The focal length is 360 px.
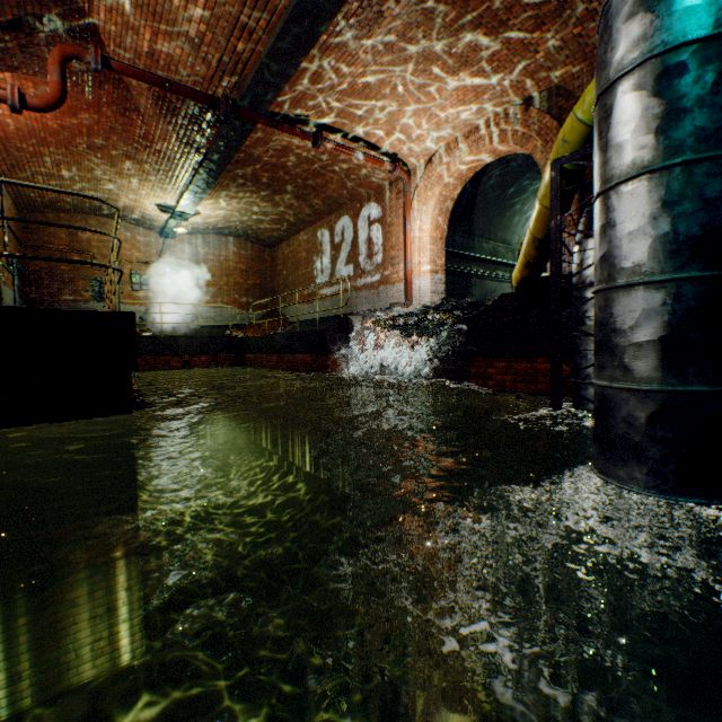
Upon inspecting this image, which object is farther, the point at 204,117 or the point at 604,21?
the point at 204,117

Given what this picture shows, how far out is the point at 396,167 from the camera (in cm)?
943

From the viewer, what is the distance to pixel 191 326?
1584 cm

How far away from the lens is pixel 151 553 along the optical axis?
7.28 meters

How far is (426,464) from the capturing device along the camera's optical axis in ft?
24.0

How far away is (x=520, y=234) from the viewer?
13.2 metres

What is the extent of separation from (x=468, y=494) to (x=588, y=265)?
4.24 meters

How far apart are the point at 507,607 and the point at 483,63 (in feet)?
30.7

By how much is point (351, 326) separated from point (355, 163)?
5.00m

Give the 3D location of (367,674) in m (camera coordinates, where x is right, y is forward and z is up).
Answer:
(0.09, 5.07, -4.40)

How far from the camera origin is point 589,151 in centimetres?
353

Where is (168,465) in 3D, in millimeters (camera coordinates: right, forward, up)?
(-6977, 13094, -3785)

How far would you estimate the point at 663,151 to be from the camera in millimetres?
1613

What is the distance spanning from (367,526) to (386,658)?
2.91m

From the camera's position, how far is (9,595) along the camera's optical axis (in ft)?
12.3

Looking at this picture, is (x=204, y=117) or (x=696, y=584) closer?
(x=696, y=584)

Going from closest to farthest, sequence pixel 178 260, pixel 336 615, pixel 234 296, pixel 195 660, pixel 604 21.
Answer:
pixel 604 21 < pixel 195 660 < pixel 336 615 < pixel 178 260 < pixel 234 296

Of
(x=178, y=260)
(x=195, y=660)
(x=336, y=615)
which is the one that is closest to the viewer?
(x=195, y=660)

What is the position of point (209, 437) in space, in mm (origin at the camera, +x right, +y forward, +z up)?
(-6065, 14430, -3044)

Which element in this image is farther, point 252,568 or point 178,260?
point 178,260

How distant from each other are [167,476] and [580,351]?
13187 mm

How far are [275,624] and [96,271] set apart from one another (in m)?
14.3

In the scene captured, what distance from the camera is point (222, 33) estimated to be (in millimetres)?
5766
